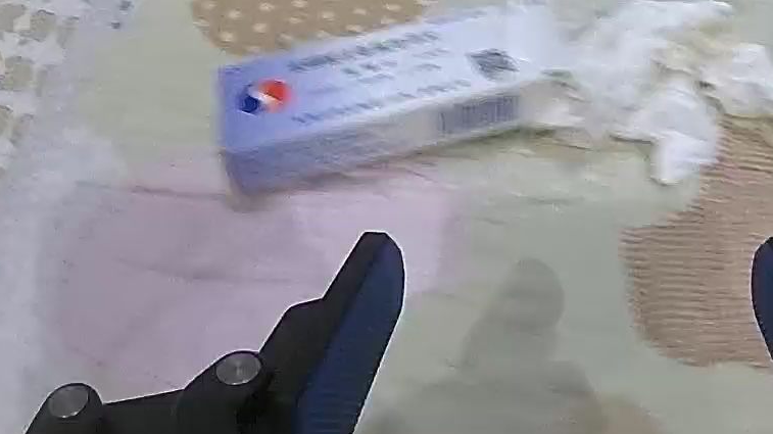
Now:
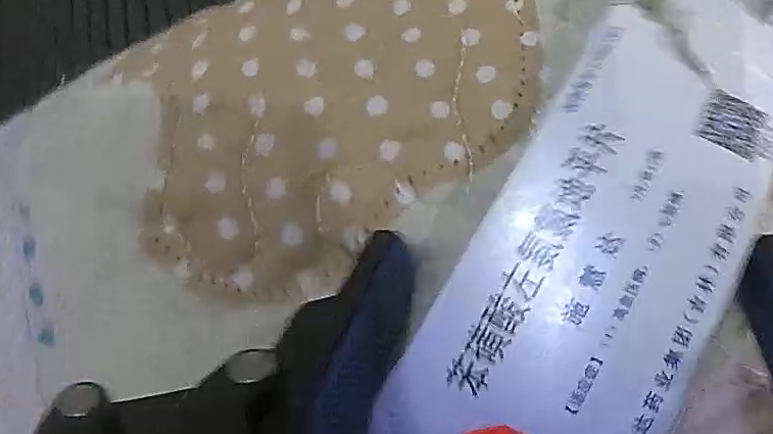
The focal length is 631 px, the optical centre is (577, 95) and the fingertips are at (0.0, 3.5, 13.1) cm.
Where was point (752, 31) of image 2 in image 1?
[551, 40]
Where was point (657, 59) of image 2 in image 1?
[484, 28]
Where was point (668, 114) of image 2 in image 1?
[463, 44]
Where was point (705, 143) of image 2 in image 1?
[466, 60]
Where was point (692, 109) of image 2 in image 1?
[477, 48]
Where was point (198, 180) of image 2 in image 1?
[227, 3]
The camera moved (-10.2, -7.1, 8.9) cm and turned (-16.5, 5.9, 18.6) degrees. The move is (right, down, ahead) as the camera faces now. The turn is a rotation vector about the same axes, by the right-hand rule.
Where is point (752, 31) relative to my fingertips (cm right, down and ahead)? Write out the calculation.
In image 1: (551, 40)
Lens distortion: small
Corrected for the turn = (551, 40) rotated by (16.5, -5.9, -18.6) degrees = (434, -128)
Disparity in x = 434 - 752 = -318 px
Pixels from centre = 434 - 577 = -143 px
Depth = (focal length * move right - pixels from centre * move ahead) / disparity = (631 * (-10.2) - (-143) * 8.9) / (-318) = (-6436.2 - (-1272.7)) / (-318) = -5163.5 / (-318) = 16.2 cm
Right of the camera: about 4.7 cm
Down from the camera: about -1.7 cm
Offset = (right, down, depth) - fingertips = (4.7, -1.7, 16.2) - (0.0, 3.5, 13.1) = (4.7, -5.2, 3.1) cm
If I closed now, would that point be between the fingertips? no
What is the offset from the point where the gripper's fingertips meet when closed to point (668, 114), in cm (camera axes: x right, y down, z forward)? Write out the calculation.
In image 1: (463, 44)
Lens distortion: small
Corrected for the turn = (463, 44) rotated by (16.5, -5.9, -18.6) degrees = (344, -94)
Disparity in x = 344 - 668 = -324 px
Pixels from centre = 344 - 577 = -233 px
Depth = (focal length * move right - pixels from centre * move ahead) / disparity = (631 * (-10.2) - (-233) * 8.9) / (-324) = (-6436.2 - (-2073.7)) / (-324) = -4362.5 / (-324) = 13.5 cm
Right of the camera = (x - centre x) * depth / focal length = (668 - 577) * 13.5 / 631 = 1.9 cm
Down from the camera = (y - centre y) * depth / focal length = (114 - 95) * 13.5 / 631 = 0.4 cm
Offset = (right, down, depth) - fingertips = (1.9, 0.4, 13.5) - (0.0, 3.5, 13.1) = (1.9, -3.1, 0.4) cm
If I closed now, would that point be between the fingertips? no
